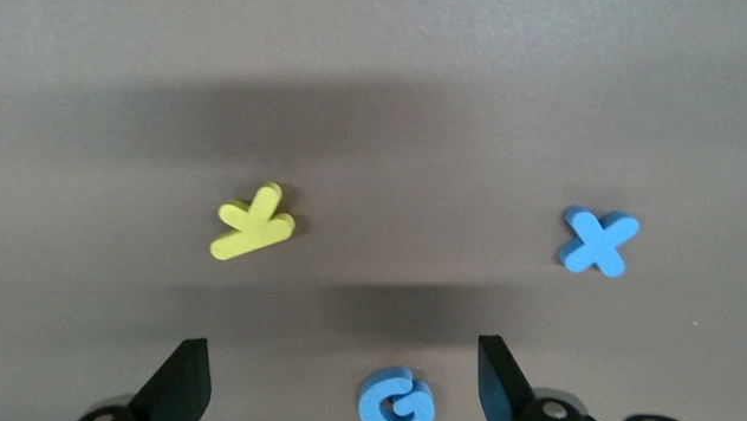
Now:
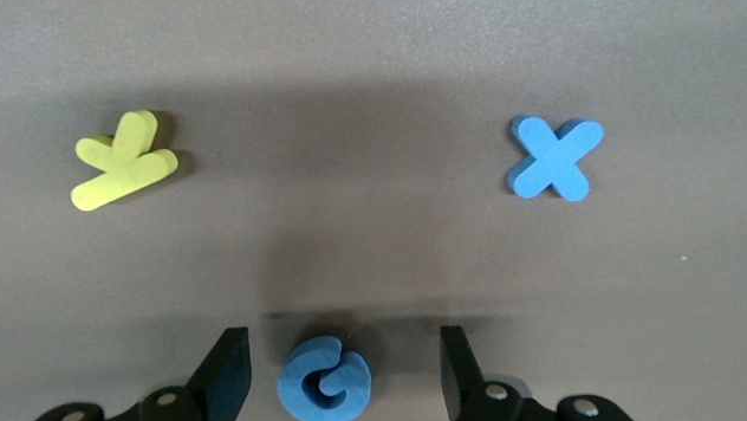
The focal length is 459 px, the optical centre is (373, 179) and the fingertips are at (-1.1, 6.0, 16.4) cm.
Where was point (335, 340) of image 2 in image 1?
[407, 370]
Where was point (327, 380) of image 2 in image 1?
[400, 403]
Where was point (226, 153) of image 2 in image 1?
[334, 219]
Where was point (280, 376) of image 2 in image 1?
[362, 398]
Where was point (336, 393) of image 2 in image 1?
[406, 413]
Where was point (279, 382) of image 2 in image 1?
[360, 403]
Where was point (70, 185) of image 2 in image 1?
[211, 239]
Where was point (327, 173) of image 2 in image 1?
[415, 239]
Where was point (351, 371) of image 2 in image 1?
[420, 397]
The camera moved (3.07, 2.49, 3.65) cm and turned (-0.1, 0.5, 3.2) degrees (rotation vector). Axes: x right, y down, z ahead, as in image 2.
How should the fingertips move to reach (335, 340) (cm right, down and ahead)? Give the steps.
Match in image 1: (407, 370)
Lens distortion: small
With the camera's turn undone = (407, 370) rotated by (0.1, -0.5, -3.2) degrees = (414, 367)
Disparity in x = 414 - 335 = 79 px
Pixels from centre = 414 - 373 = 41 px
Depth = (focal length × move right - pixels from centre × move ahead) / disparity = (459 × 3.07 - 41 × 3.65) / 79 = (1409.13 - 149.65) / 79 = 1259.48 / 79 = 15.9 cm
Right of the camera = (x - centre x) × depth / focal length = (335 - 373) × 15.9 / 459 = -1.3 cm
Down from the camera = (y - centre y) × depth / focal length = (340 - 179) × 15.9 / 459 = 5.6 cm
From the fingertips = (right, down, depth) - fingertips = (-1.3, 5.6, 15.9) - (-1.1, 6.0, 16.4) = (-0.2, -0.4, -0.5) cm
Between the fingers? yes
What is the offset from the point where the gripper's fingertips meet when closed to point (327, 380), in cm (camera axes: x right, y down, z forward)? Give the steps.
Match in image 1: (400, 403)
Lens distortion: small
With the camera's turn undone = (400, 403) rotated by (0.1, -0.5, -3.2) degrees = (408, 400)
Disparity in x = 408 - 327 = 81 px
Pixels from centre = 408 - 373 = 35 px
Depth = (focal length × move right - pixels from centre × move ahead) / disparity = (459 × 3.07 - 35 × 3.65) / 81 = (1409.13 - 127.75) / 81 = 1281.38 / 81 = 15.8 cm
Right of the camera = (x - centre x) × depth / focal length = (327 - 373) × 15.8 / 459 = -1.6 cm
Down from the camera = (y - centre y) × depth / focal length = (380 - 179) × 15.8 / 459 = 6.9 cm
From the fingertips = (right, down, depth) - fingertips = (-1.6, 6.9, 15.8) - (-1.1, 6.0, 16.4) = (-0.5, 0.9, -0.6) cm
Between the fingers? yes
